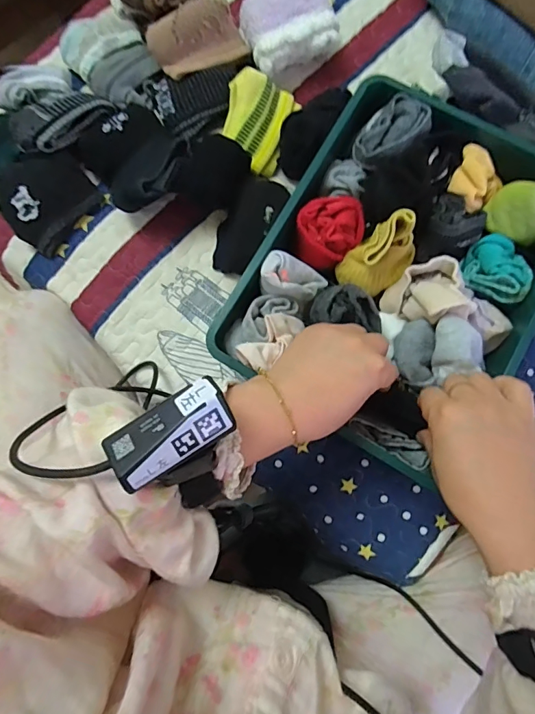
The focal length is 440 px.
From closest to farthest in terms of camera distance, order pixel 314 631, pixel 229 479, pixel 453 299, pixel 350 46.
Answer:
1. pixel 229 479
2. pixel 314 631
3. pixel 453 299
4. pixel 350 46

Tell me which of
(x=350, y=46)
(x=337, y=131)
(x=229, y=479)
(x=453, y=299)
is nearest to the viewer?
(x=229, y=479)

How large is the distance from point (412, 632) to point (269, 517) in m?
0.20

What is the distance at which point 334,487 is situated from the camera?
423 millimetres

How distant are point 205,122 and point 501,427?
0.41m

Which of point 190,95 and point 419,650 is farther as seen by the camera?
point 190,95

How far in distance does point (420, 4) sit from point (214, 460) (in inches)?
23.47

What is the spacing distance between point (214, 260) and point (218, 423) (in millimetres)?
254

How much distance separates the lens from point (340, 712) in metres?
0.31

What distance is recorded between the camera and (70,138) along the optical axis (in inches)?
17.84

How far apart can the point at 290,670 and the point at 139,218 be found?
1.392ft

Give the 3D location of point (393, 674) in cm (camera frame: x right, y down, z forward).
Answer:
(10.9, 27.5, 38.5)

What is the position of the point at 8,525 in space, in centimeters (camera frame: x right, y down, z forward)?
(-14.1, 9.1, 24.1)

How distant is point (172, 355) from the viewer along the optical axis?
45.4 cm

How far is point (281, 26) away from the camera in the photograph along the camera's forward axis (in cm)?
44.8

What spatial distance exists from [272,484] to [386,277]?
0.22 metres

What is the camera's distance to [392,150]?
39.4 centimetres

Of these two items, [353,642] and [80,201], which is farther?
[80,201]

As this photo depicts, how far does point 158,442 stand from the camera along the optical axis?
9.19 inches

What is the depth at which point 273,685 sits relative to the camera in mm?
279

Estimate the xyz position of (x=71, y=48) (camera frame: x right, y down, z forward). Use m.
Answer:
(-0.221, -0.348, 0.491)

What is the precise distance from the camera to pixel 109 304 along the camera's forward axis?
18.31 inches
